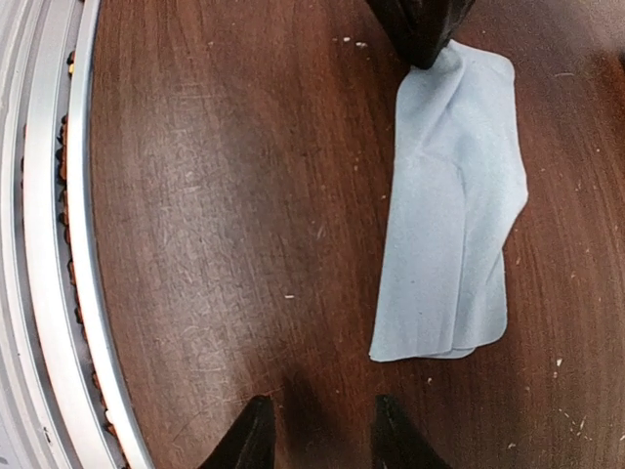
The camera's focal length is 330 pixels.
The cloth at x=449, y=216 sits 83 mm from the gripper's fingertips.
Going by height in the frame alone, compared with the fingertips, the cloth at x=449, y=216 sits higher.
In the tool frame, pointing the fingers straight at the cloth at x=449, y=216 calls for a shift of 49 mm right and 44 mm up.
